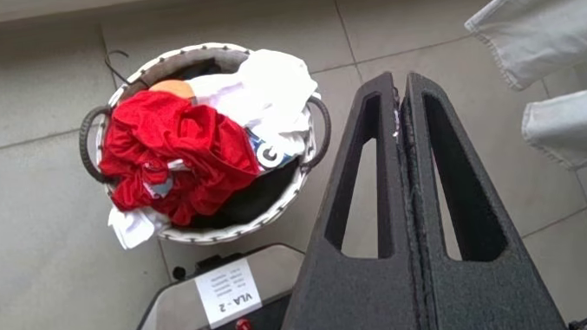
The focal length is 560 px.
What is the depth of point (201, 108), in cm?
98.4
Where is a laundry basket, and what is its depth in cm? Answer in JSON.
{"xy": [222, 54], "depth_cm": 109.1}
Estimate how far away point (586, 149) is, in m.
1.106
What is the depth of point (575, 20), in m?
1.004
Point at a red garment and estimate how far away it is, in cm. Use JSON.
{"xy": [164, 130], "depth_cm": 88.9}
